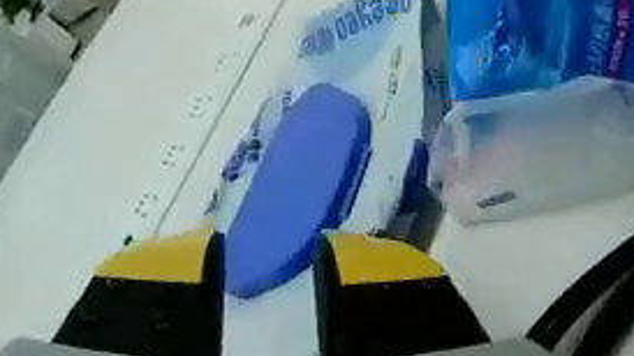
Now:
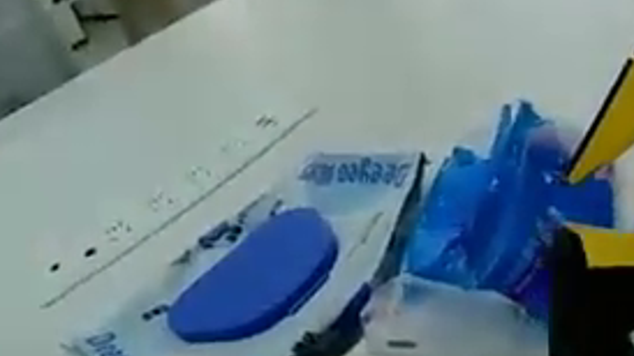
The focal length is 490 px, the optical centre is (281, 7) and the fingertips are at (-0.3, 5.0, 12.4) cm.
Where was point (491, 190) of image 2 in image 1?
out of view
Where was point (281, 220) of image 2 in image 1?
[296, 111]
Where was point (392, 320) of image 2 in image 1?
[469, 173]
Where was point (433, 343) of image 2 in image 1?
[535, 181]
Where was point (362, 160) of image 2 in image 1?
[356, 4]
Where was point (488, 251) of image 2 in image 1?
[551, 29]
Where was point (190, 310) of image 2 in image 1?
[237, 260]
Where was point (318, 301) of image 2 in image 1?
[369, 189]
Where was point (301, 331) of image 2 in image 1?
[364, 234]
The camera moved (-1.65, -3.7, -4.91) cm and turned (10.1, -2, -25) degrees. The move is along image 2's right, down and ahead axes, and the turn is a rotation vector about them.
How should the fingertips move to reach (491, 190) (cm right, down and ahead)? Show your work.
Match in image 1: out of view, so can't triangulate
Depth ≈ 17.7 cm
Right of the camera ≈ 8.6 cm
Down from the camera ≈ 7.5 cm
Offset = (right, down, depth) - fingertips = (8.6, 7.5, 17.7) - (-0.3, 5.0, 12.4) = (8.9, 2.5, 5.3) cm
If I closed now, would that point be between the fingertips? no
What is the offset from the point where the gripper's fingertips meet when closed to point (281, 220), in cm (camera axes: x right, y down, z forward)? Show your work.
Match in image 1: (296, 111)
Lens distortion: noticeable, but triangulation still works here
Corrected for the turn = (296, 111) rotated by (-10.1, 2, 25) degrees = (247, 203)
Parallax in x = 247 - 281 = -34 px
Pixels from centre = 247 - 281 = -34 px
Depth = (focal length · move right - pixels from centre · move ahead) / parallax = (490 · (-1.65) - (-34) · (-4.91)) / (-34) = (-808.5 - 166.94) / (-34) = -975.44 / (-34) = 28.7 cm
Right of the camera ≈ 0.0 cm
Down from the camera ≈ 13.4 cm
Offset = (right, down, depth) - fingertips = (0.0, 13.4, 28.7) - (-0.3, 5.0, 12.4) = (0.3, 8.4, 16.3) cm
If I closed now, would that point be between the fingertips? no
